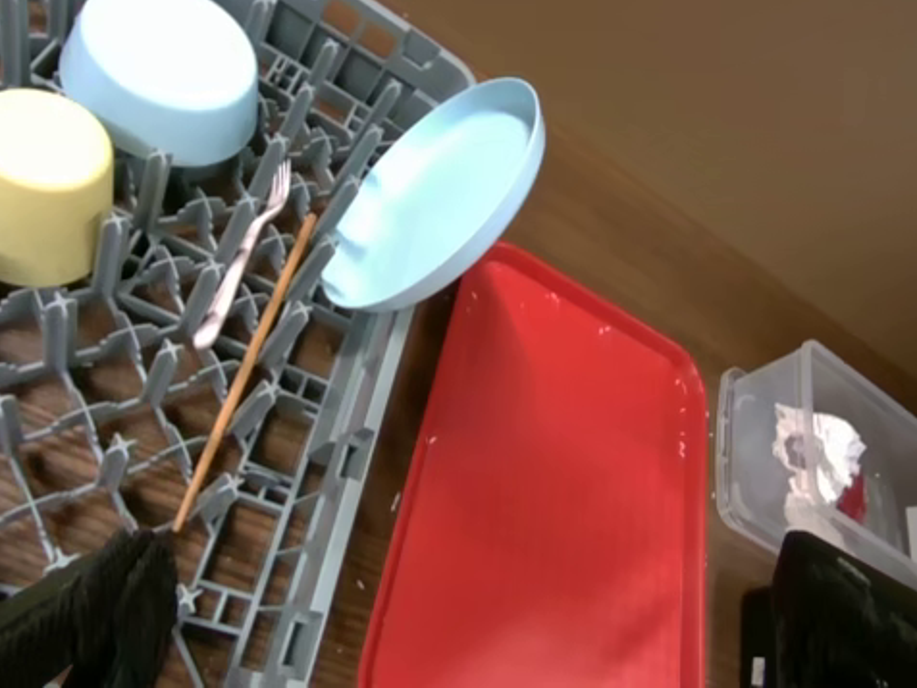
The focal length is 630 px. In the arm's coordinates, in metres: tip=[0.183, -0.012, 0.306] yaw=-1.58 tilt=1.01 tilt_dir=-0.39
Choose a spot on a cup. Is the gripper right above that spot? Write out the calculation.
Cup: at (31, 207)
Going straight down, the gripper lands at: (172, 618)
Gap right in the image ≈ -0.109 m
Gap up in the image ≈ 0.171 m
Image right, in the arm's axes = (cos(yaw), sin(yaw)) = (cos(-1.58), sin(-1.58)) = (-0.009, -1.000)
Image up, in the arm's axes = (-sin(yaw), cos(yaw)) = (1.000, -0.009)
Move = gap right × image right + gap up × image up = -0.109 × (-0.009, -1.000) + 0.171 × (1.000, -0.009) = (0.172, 0.107) m
Goal = tip + move = (0.183, -0.012) + (0.172, 0.107) = (0.355, 0.095) m
Length of the move = √(0.172² + 0.107²) = 0.203 m
Lined up (within 0.02 m)? 0.203 ≥ 0.02, so no
